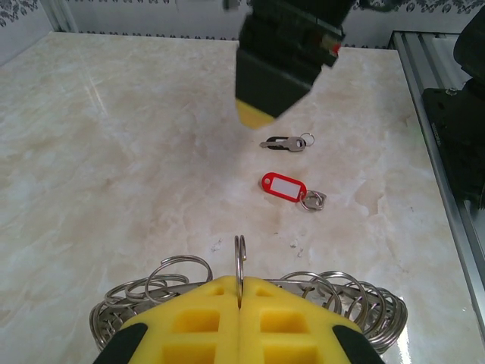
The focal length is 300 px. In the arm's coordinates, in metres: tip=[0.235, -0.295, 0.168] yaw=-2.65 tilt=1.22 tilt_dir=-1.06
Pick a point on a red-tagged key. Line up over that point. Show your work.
Red-tagged key: pixel (282, 186)
Going straight down, the gripper lands: below the image
Gap right in the image ~ 0.039 m
Gap up in the image ~ 0.175 m
Image right, in the arm's axes = (cos(yaw), sin(yaw)) = (cos(-2.65), sin(-2.65)) = (-0.882, -0.472)
Image up, in the arm's axes = (-sin(yaw), cos(yaw)) = (0.472, -0.882)
Move = gap right * image right + gap up * image up = 0.039 * (-0.882, -0.472) + 0.175 * (0.472, -0.882) = (0.048, -0.173) m
New position = tip + move = (0.235, -0.295) + (0.048, -0.173) = (0.283, -0.468) m
Distance to move = sqrt(0.048**2 + (-0.173)**2) = 0.180 m
Lined up to begin with (within 0.02 m)? 0.180 >= 0.02, so no
